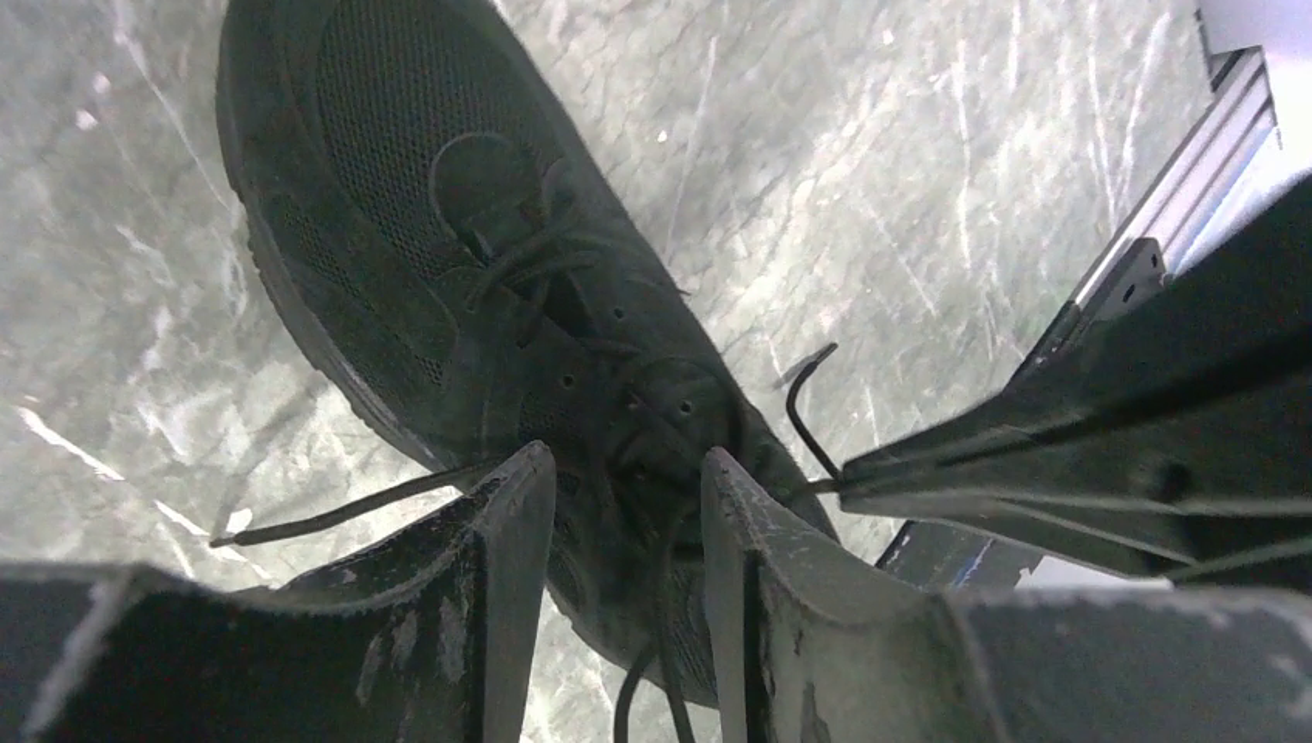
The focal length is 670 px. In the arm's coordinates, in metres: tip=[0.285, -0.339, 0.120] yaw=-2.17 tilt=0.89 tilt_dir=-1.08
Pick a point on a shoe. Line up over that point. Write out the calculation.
Shoe: at (471, 287)
Going straight down, the gripper lands at: (580, 432)
Gap right in the picture: about -0.023 m
Gap up in the picture: about 0.036 m
Picture right, in the arm's axes = (cos(yaw), sin(yaw)) = (cos(-2.17), sin(-2.17)) = (-0.564, -0.826)
Picture up, in the arm's axes = (-sin(yaw), cos(yaw)) = (0.826, -0.564)
Move = gap right * picture right + gap up * picture up = -0.023 * (-0.564, -0.826) + 0.036 * (0.826, -0.564) = (0.043, -0.001) m
Goal = tip + move = (0.285, -0.339) + (0.043, -0.001) = (0.328, -0.340) m
Distance to move = sqrt(0.043^2 + (-0.001)^2) = 0.043 m
Already lined up (within 0.02 m)? 0.043 >= 0.02, so no
